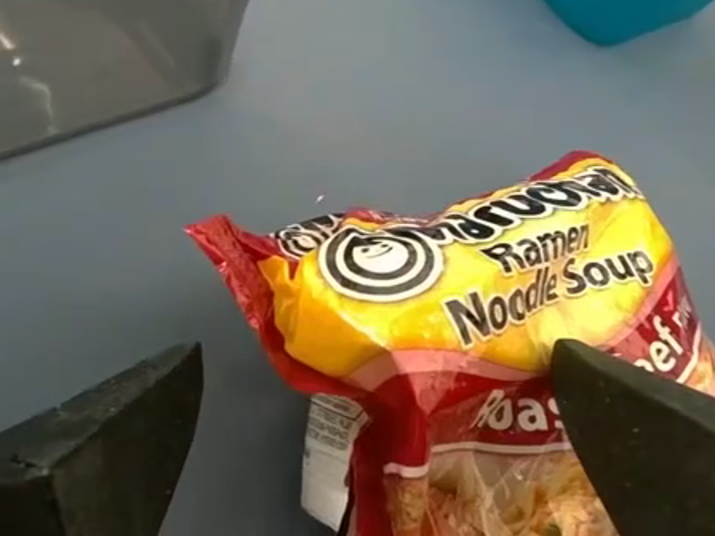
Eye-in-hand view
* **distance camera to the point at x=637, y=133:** 21.1 centimeters
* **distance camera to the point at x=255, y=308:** 9.0 centimeters
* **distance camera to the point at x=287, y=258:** 9.1 centimeters
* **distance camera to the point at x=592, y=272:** 11.0 centimeters
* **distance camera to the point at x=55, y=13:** 10.6 centimeters
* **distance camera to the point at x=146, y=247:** 13.1 centimeters
